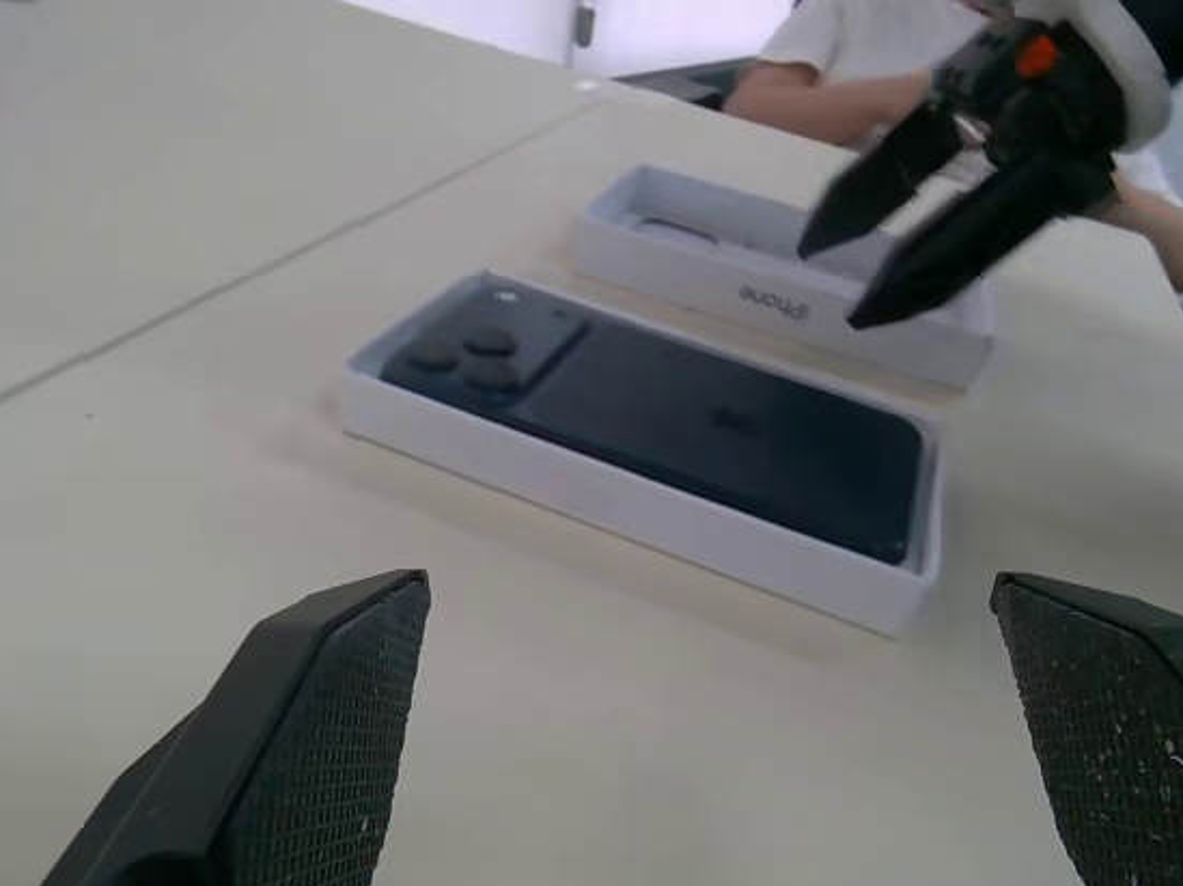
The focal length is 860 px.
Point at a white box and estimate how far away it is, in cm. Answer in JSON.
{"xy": [710, 225], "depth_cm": 43.0}
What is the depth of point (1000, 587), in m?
0.105
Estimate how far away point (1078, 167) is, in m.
0.252
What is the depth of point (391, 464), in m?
0.247
